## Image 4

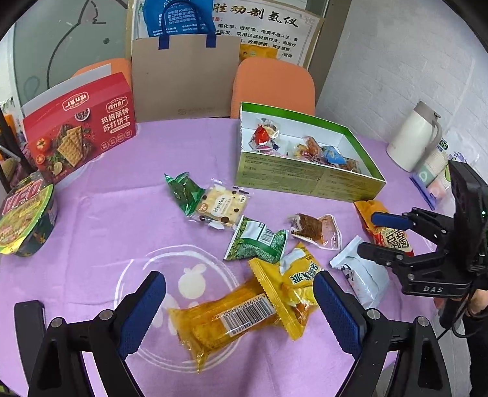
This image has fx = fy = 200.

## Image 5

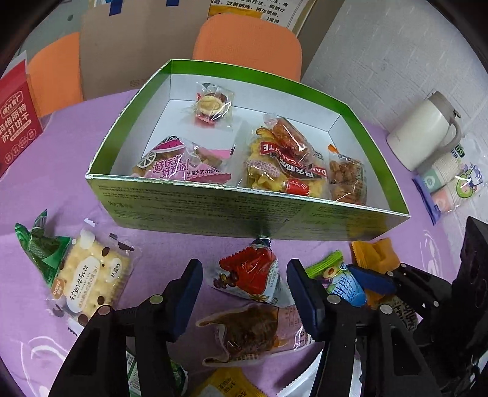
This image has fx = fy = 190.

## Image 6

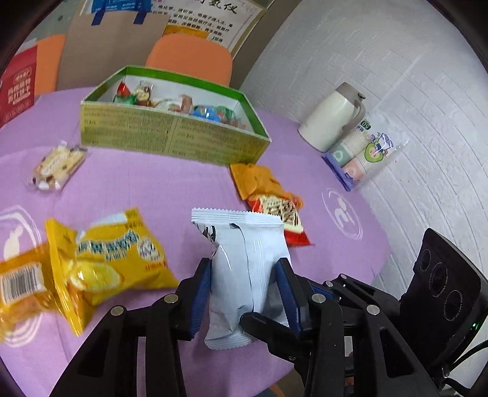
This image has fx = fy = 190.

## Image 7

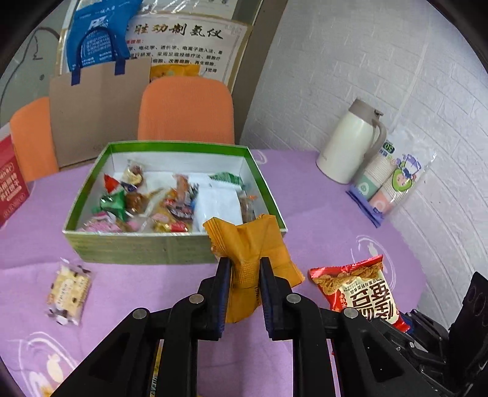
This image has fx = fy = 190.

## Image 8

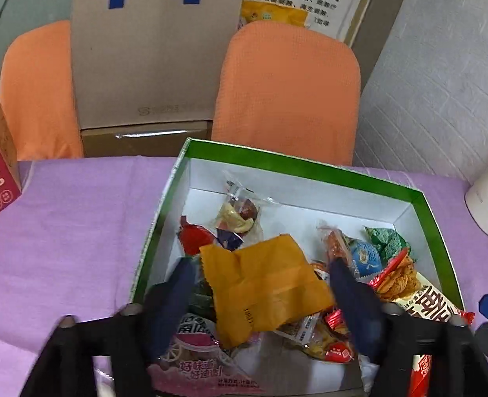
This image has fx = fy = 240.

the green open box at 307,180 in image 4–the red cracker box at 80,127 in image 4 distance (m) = 0.419
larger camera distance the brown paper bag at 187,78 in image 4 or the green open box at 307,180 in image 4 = brown paper bag
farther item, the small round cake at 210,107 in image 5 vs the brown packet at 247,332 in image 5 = small round cake
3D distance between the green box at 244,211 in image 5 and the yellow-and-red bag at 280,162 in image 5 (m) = 0.076
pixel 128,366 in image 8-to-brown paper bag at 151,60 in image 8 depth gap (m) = 0.436
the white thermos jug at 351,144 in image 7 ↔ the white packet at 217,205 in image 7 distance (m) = 0.435
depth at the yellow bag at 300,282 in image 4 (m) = 0.179
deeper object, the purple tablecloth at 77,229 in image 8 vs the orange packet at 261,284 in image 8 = purple tablecloth
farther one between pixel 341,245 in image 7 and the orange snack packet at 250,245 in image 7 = pixel 341,245 in image 7
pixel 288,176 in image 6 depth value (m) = 0.369
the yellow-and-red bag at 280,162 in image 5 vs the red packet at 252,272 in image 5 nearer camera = red packet
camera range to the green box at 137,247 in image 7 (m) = 0.186
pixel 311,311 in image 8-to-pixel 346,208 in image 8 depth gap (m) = 0.119
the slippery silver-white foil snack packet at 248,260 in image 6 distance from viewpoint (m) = 0.109
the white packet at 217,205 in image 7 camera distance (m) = 0.232
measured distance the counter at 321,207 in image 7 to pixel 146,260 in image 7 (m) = 0.364
